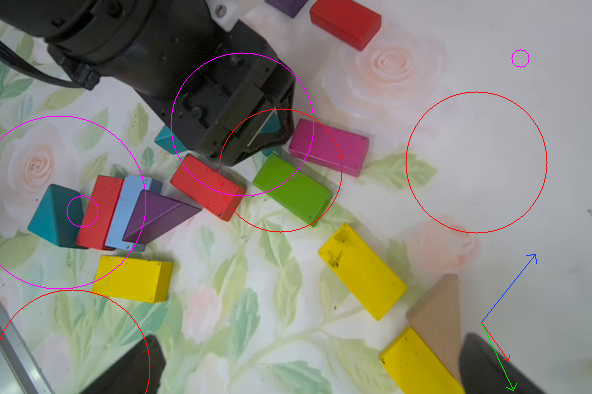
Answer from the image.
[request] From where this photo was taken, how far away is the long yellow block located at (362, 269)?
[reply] 0.210m
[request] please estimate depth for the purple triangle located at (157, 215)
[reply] 0.238m
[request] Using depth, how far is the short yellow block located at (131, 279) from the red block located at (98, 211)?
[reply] 0.067m
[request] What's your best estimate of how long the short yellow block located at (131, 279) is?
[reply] 0.062m
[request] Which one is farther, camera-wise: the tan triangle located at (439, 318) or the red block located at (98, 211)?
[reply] The red block
